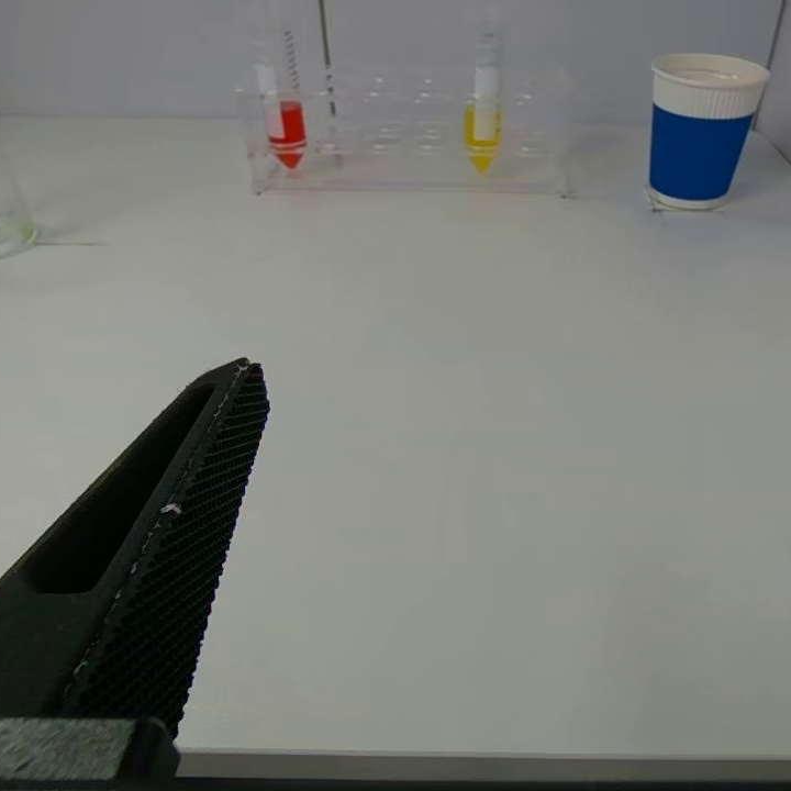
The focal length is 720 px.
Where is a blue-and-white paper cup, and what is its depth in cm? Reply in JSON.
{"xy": [708, 86], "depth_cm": 45.5}
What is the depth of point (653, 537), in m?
0.275
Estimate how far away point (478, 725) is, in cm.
21.6
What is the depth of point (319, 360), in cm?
36.6
